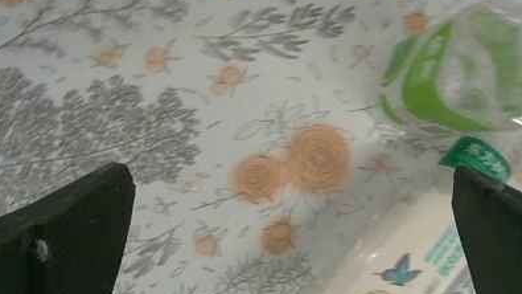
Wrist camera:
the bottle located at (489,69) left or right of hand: right
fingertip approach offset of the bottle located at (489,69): 8.3 centimeters
